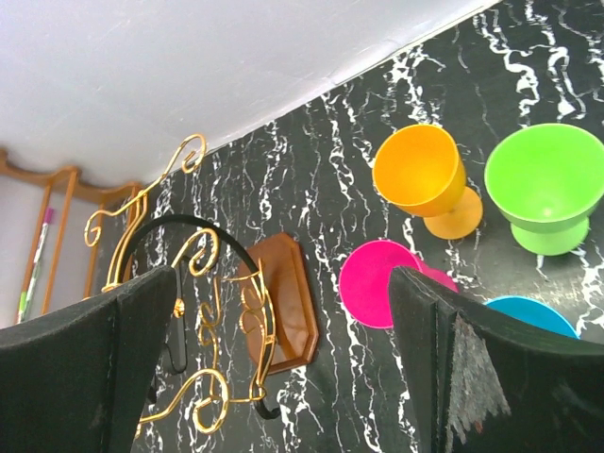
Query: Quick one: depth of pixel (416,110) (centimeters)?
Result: That's 55.5 cm.
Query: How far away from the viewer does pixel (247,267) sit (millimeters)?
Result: About 659 mm from the camera.
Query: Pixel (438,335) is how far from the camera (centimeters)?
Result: Maybe 10.2 cm.
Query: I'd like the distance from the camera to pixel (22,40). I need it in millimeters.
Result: It's 552 mm away.
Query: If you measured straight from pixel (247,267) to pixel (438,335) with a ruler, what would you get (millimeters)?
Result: About 574 mm apart.
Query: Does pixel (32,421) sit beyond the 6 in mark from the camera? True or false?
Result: False.
